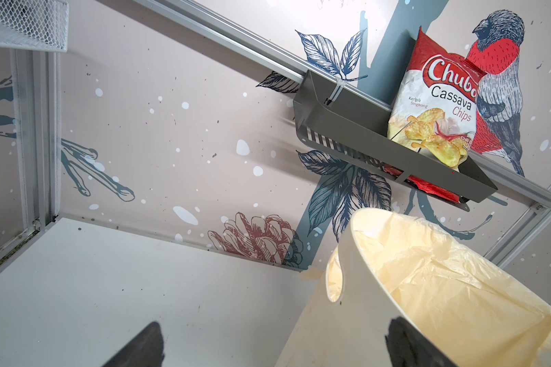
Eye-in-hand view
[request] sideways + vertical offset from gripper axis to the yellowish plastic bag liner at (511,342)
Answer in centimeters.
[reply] 25.9 right, 15.3 down
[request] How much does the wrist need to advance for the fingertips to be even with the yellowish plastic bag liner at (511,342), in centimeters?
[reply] 9.5
